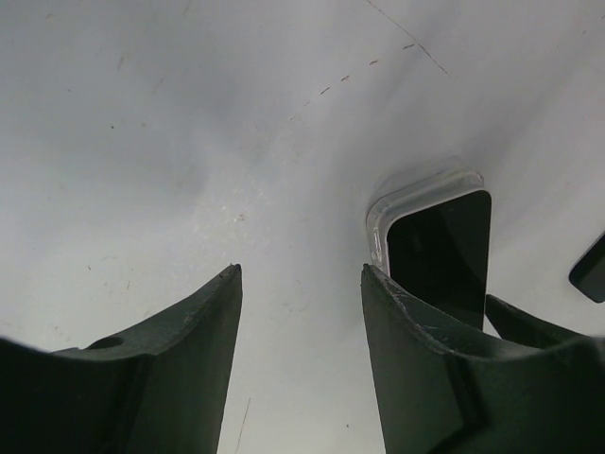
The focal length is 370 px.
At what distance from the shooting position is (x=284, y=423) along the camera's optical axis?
0.909 ft

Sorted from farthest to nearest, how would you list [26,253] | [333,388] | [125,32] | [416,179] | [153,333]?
1. [333,388]
2. [416,179]
3. [26,253]
4. [125,32]
5. [153,333]

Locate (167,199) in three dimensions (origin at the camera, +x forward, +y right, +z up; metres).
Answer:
(0.163, -0.059, 0.011)

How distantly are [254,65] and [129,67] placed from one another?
47 millimetres

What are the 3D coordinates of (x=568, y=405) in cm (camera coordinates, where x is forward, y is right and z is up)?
(3.8, 2.8, -1.9)

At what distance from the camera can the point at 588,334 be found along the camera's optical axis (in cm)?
40.6

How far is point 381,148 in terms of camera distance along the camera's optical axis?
190 millimetres

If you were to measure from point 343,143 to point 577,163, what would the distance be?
189mm

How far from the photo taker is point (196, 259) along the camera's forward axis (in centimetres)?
18.3

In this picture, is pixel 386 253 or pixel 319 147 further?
pixel 386 253

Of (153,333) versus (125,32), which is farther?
(125,32)

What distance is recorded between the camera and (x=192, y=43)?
139 mm

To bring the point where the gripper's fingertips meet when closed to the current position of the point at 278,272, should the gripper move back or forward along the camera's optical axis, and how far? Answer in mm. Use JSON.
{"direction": "forward", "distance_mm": 56}

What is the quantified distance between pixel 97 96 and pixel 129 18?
3.0 cm

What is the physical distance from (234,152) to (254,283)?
7.5cm

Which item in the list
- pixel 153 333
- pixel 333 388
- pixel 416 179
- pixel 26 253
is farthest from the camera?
pixel 333 388

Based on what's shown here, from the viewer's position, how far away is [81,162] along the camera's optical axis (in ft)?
0.47

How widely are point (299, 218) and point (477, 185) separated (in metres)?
0.11

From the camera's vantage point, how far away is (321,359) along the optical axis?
0.840ft

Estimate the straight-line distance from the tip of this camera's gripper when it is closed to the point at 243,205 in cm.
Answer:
4.7

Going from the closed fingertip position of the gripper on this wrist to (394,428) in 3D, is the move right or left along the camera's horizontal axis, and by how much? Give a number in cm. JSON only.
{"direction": "right", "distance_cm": 2.7}

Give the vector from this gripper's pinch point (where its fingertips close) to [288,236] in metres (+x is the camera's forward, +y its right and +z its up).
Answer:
(0.046, -0.005, 0.010)

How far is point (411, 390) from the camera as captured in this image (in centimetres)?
8.1

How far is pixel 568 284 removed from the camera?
0.34 m

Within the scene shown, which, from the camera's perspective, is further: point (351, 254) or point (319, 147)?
point (351, 254)

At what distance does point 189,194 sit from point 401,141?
0.11 meters

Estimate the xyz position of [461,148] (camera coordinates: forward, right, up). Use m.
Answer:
(0.210, 0.093, 0.043)
